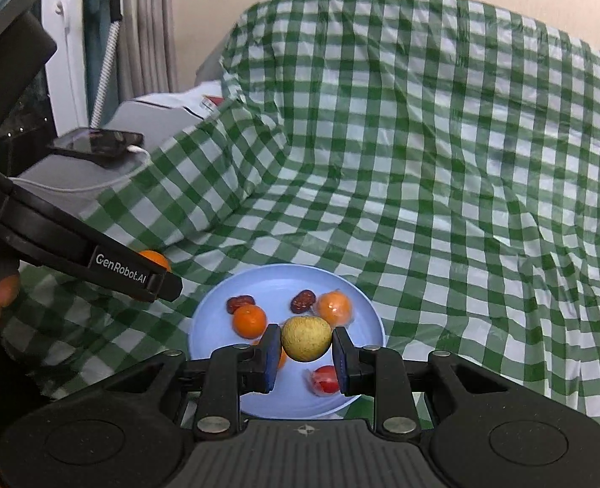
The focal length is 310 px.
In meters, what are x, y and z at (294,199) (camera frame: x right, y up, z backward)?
(-0.009, 0.078, -0.556)

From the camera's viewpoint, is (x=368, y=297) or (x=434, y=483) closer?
(x=434, y=483)

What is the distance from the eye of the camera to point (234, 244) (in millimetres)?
456

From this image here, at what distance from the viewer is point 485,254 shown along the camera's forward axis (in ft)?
1.43

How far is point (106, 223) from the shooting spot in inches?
12.64

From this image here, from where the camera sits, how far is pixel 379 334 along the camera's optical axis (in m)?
0.31

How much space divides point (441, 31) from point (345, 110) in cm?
26.9

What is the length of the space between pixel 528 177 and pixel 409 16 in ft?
1.32

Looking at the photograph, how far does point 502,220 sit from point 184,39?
1076 mm

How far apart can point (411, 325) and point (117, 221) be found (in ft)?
1.20

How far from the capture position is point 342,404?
24.3cm

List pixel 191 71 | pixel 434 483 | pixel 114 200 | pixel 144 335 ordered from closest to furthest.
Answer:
1. pixel 434 483
2. pixel 144 335
3. pixel 114 200
4. pixel 191 71

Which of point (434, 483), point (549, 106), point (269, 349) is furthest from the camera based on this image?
point (549, 106)

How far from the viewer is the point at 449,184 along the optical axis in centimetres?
53.2

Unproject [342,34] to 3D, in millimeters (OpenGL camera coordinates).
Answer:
(85, 436, -548)

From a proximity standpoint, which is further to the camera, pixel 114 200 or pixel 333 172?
pixel 333 172

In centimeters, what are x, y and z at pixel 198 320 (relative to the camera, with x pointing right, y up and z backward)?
(-10.7, -8.0, -31.4)

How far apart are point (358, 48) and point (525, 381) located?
636mm

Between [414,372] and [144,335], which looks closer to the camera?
[414,372]

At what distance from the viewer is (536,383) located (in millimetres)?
256

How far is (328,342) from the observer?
13.3 cm

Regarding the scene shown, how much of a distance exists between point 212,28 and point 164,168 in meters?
0.72

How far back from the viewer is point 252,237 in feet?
1.54
